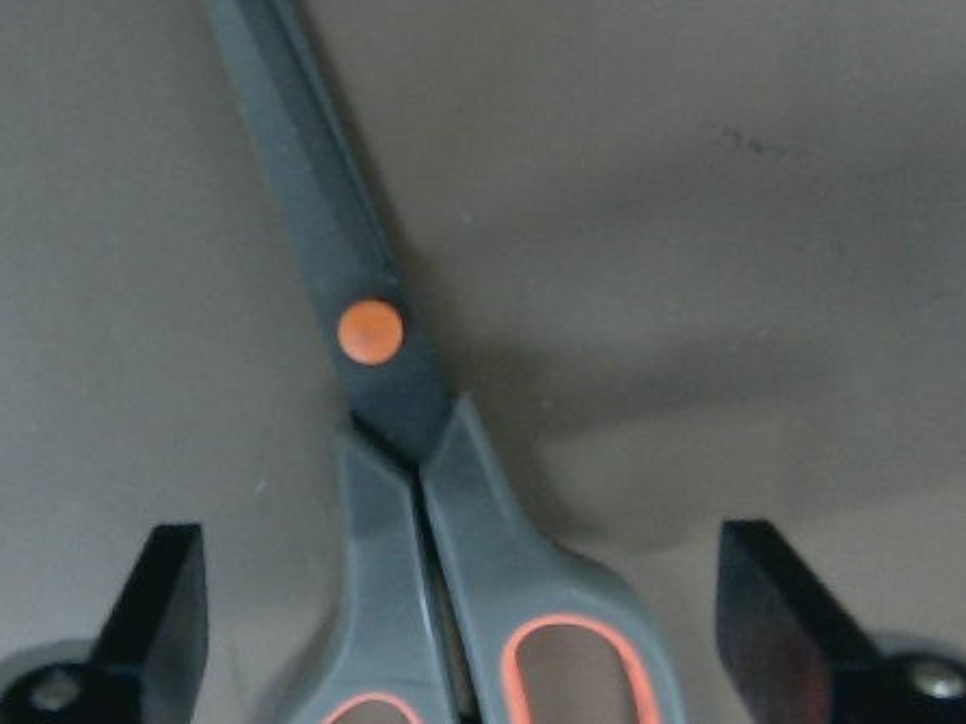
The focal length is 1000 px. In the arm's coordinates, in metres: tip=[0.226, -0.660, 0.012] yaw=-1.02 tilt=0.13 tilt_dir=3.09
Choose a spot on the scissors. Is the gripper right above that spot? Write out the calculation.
Scissors: pixel (433, 517)
Going straight down, the gripper lands at: (457, 613)
Gap right in the image ≈ -0.004 m
Gap up in the image ≈ 0.015 m
Image right, in the arm's axes = (cos(yaw), sin(yaw)) = (cos(-1.02), sin(-1.02)) = (0.523, -0.852)
Image up, in the arm's axes = (-sin(yaw), cos(yaw)) = (0.852, 0.523)
Move = gap right · image right + gap up · image up = -0.004 · (0.523, -0.852) + 0.015 · (0.852, 0.523) = (0.011, 0.011) m
Goal = tip + move = (0.226, -0.660) + (0.011, 0.011) = (0.237, -0.649) m
Length of the move = √(0.011² + 0.011²) = 0.016 m
Lined up (within 0.02 m)? 0.016 < 0.02, so yes
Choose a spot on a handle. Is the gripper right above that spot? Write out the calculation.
Handle: pixel (515, 586)
Going straight down, the gripper lands at: (457, 613)
Gap right in the image ≈ 0.010 m
Gap up in the image ≈ 0.005 m
Image right, in the arm's axes = (cos(yaw), sin(yaw)) = (cos(-1.02), sin(-1.02)) = (0.523, -0.852)
Image up, in the arm's axes = (-sin(yaw), cos(yaw)) = (0.852, 0.523)
Move = gap right · image right + gap up · image up = 0.010 · (0.523, -0.852) + 0.005 · (0.852, 0.523) = (0.009, -0.006) m
Goal = tip + move = (0.226, -0.660) + (0.009, -0.006) = (0.235, -0.666) m
Length of the move = √(0.009² + (-0.006)²) = 0.011 m
Lined up (within 0.02 m)? 0.011 < 0.02, so yes
